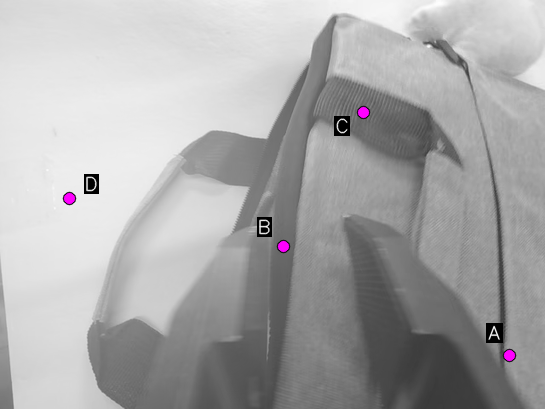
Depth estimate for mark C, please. Approximately 5.3 inches.
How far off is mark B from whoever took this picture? Mark B sits about 4.0 inches away.
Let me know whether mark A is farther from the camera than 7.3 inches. nope
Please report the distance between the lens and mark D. Roughly 6.9 inches from the viewpoint.
